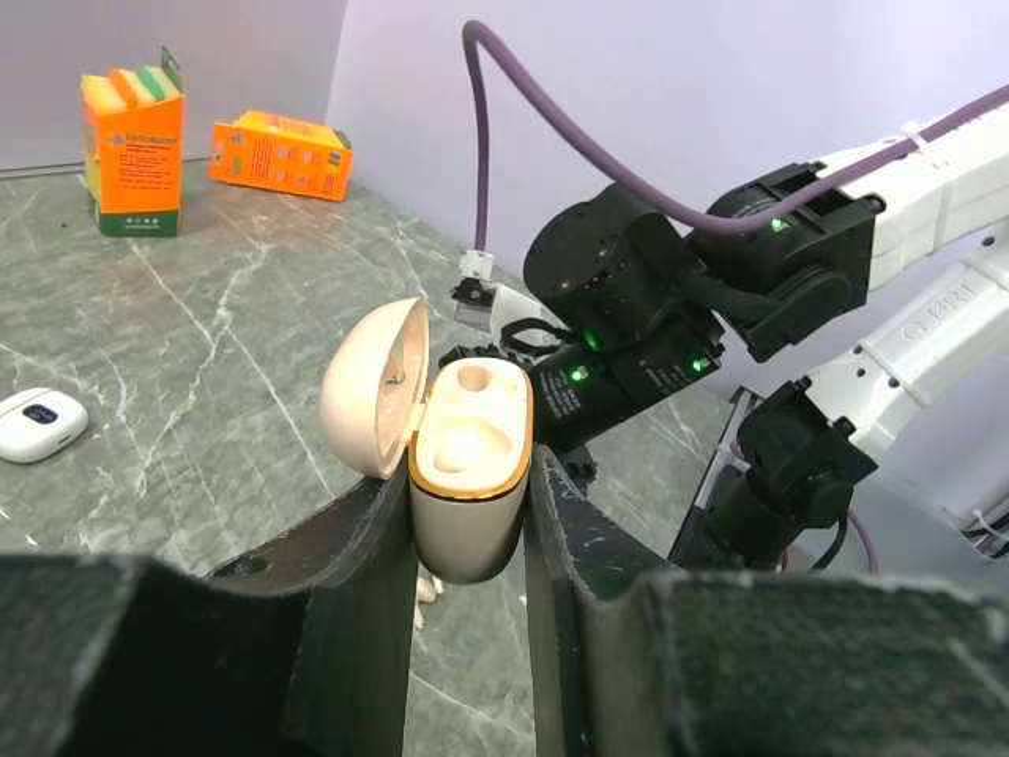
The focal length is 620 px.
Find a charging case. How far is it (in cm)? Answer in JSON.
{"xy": [467, 437], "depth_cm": 12.2}
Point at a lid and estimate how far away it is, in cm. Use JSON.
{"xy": [376, 374], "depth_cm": 10.8}
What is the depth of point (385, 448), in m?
0.11
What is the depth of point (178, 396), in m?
0.46
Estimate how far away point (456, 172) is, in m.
0.85
